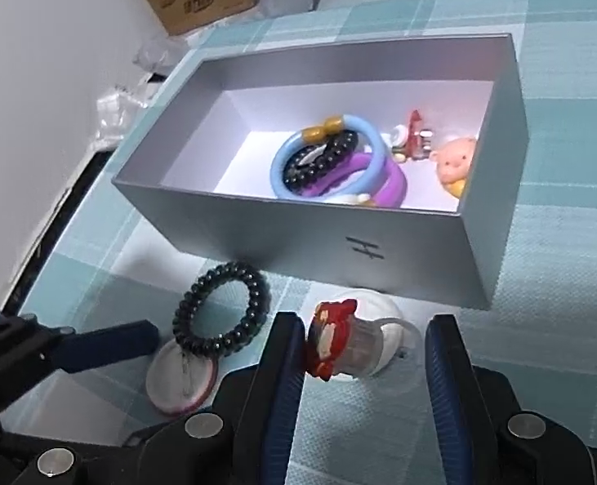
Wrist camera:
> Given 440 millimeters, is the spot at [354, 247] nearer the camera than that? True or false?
True.
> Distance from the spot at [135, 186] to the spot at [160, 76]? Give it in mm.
Roughly 1114 millimeters.
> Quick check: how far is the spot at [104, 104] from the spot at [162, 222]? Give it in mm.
Roughly 1001 millimeters.
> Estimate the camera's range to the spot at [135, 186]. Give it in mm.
Roughly 234 millimeters.
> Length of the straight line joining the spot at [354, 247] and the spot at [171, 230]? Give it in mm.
Roughly 118 millimeters.
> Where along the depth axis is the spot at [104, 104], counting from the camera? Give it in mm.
Roughly 1121 millimeters.
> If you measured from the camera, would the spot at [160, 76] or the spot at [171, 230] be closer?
The spot at [171, 230].
